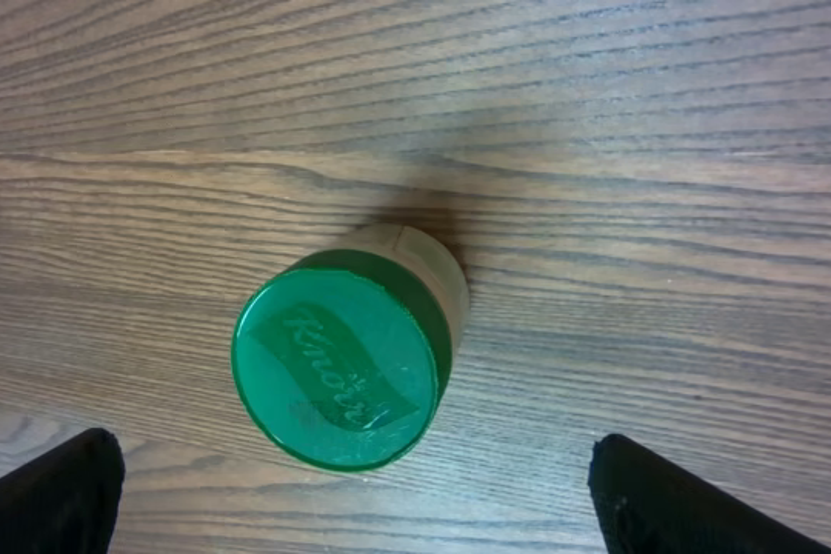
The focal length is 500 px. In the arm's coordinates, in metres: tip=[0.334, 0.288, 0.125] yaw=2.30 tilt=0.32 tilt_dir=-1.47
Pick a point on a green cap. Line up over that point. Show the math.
Green cap: at (343, 353)
Where the gripper would land: (412, 363)
Error right in the image: about -0.019 m
Error up in the image: about 0.001 m
Image right, in the arm's axes = (cos(yaw), sin(yaw)) = (cos(2.30), sin(2.30)) = (-0.666, 0.746)
Image up, in the arm's axes = (-sin(yaw), cos(yaw)) = (-0.746, -0.666)
Move = error right * image right + error up * image up = -0.019 * (-0.666, 0.746) + 0.001 * (-0.746, -0.666) = (0.012, -0.015) m
Goal = tip + move = (0.334, 0.288) + (0.012, -0.015) = (0.346, 0.273) m
Distance to move = sqrt(0.012^2 + (-0.015)^2) = 0.019 m
Lined up to begin with (within 0.02 m)? 0.019 < 0.02, so yes
